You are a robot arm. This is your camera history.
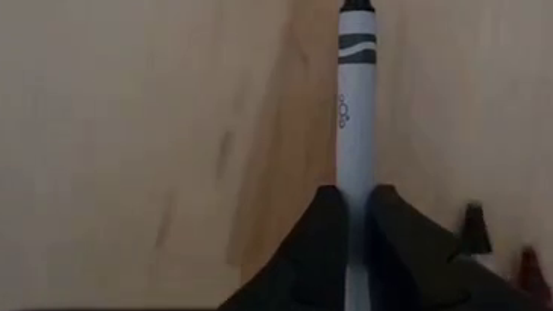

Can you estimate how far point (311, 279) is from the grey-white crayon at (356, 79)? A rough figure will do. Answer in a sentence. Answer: In the real scene, the grey-white crayon at (356, 79) and point (311, 279) are separated by 5 centimetres, point to point.
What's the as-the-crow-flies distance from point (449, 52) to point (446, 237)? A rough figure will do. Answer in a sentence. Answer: Measured point to point, point (449, 52) and point (446, 237) are 6 centimetres apart.
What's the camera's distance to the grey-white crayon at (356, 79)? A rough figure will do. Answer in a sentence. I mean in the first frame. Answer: The camera depth at the grey-white crayon at (356, 79) is 10 centimetres.
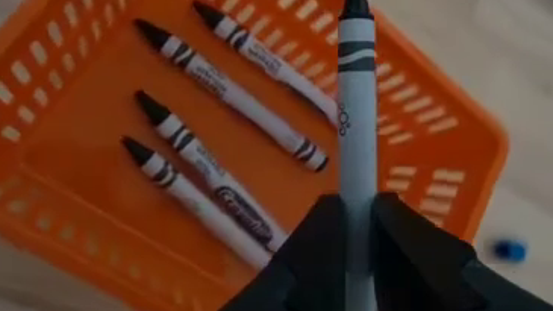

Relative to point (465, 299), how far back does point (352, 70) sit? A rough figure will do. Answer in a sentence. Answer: Behind point (465, 299), at a greater camera distance, sits point (352, 70), by 4 centimetres.
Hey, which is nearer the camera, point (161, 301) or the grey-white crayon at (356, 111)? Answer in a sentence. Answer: Of the two, point (161, 301) and the grey-white crayon at (356, 111), the one nearest the camera is the grey-white crayon at (356, 111).
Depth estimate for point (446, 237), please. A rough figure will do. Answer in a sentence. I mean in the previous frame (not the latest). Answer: Seen from the camera, point (446, 237) lies at a depth of 8 centimetres.
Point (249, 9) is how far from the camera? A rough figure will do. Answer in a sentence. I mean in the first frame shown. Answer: From where the picture was taken, point (249, 9) is about 12 centimetres away.
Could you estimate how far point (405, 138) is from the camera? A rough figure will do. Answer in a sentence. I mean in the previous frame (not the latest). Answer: Point (405, 138) appears at a camera distance of 12 centimetres.
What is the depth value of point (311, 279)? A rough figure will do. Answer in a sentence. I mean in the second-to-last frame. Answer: In camera coordinates, point (311, 279) has a depth of 7 centimetres.
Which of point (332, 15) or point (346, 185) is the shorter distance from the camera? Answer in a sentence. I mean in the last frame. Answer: When point (332, 15) and point (346, 185) are compared by distance to the camera, the closer is point (346, 185).
